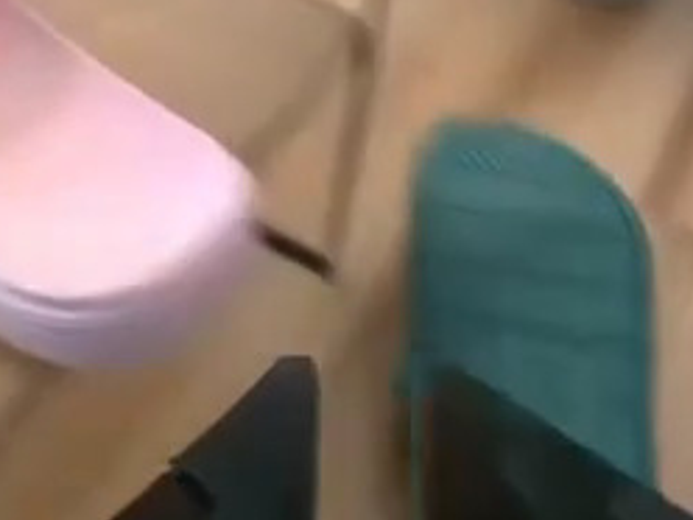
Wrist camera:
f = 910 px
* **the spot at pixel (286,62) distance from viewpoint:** 32cm
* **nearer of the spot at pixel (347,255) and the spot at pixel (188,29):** the spot at pixel (188,29)
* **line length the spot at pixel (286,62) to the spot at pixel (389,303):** 16cm
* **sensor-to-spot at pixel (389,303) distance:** 44cm
